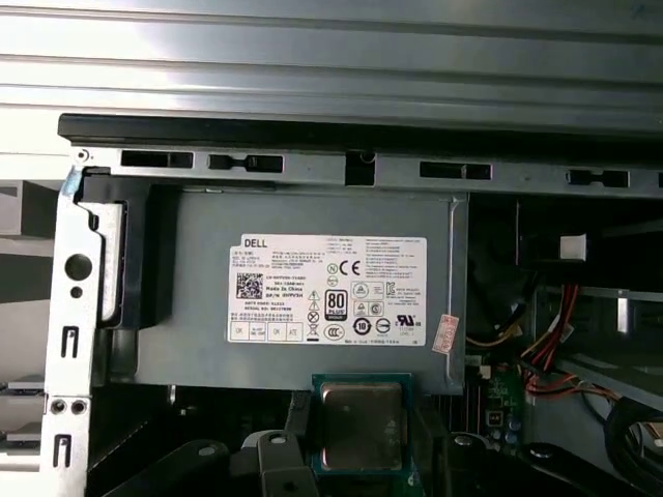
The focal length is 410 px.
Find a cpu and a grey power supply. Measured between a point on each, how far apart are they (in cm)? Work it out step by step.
Cpu: at (359, 419), depth ≈ 14.9 cm
Grey power supply: at (312, 269), depth ≈ 16.1 cm
Difference across the image ≈ 5.7 cm
Depth difference = 16.1 - 14.9 = 1.2 cm
Total distance = √(difference across the image² + depth difference²) = √(5.7² + 1.2²) = 5.8 cm
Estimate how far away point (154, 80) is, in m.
0.327
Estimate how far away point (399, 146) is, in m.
0.153
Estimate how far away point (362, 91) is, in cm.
32.7
